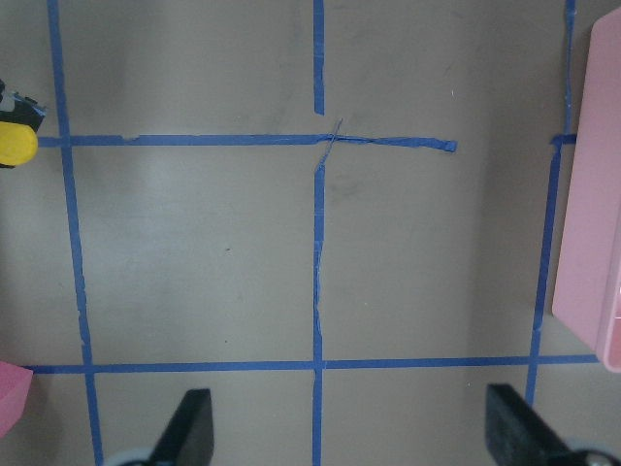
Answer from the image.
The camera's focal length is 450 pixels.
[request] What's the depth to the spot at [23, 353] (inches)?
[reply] Roughly 18.5 inches from the viewpoint.
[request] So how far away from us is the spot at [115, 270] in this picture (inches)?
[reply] I'd say 17.9 inches.
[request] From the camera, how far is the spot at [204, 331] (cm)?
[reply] Approximately 47.2 centimetres.
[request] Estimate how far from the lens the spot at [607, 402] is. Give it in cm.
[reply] Maybe 50.4 centimetres.
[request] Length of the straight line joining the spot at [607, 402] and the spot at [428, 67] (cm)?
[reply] 42.0 centimetres
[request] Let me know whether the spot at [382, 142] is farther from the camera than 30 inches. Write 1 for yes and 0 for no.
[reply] 0
